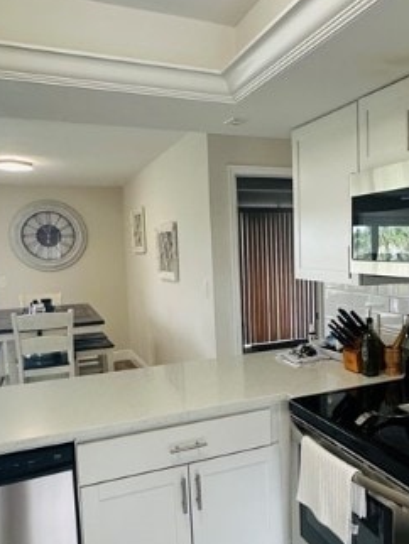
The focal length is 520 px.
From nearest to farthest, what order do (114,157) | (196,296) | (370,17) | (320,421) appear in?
(370,17) → (320,421) → (196,296) → (114,157)

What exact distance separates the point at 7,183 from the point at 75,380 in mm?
5726

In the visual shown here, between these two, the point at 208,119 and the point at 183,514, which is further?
the point at 208,119

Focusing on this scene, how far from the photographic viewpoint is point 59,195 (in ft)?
25.8

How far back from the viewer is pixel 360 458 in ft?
5.07

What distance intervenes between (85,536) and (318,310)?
1.91 m

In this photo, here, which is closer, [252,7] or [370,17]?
[370,17]

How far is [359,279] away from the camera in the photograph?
222 cm

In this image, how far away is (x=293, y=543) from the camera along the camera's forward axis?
83.7 inches

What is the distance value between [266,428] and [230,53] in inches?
62.9

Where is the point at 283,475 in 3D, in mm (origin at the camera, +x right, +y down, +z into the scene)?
(344, 860, 2137)

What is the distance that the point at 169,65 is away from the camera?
2139 mm

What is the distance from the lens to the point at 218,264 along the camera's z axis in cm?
398

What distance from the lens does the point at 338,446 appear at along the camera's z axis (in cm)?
169

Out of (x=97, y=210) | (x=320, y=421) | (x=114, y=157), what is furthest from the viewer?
(x=97, y=210)

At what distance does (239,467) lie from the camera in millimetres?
2069

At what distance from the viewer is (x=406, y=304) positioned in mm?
2384

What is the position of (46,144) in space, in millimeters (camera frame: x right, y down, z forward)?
(-1309, -1106, 4929)

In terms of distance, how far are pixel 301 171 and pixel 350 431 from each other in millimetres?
1528

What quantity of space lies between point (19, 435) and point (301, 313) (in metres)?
3.29

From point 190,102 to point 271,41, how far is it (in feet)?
1.92

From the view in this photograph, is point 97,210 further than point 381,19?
Yes

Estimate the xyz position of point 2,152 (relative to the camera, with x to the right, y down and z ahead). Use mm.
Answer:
(-1823, -1114, 5405)
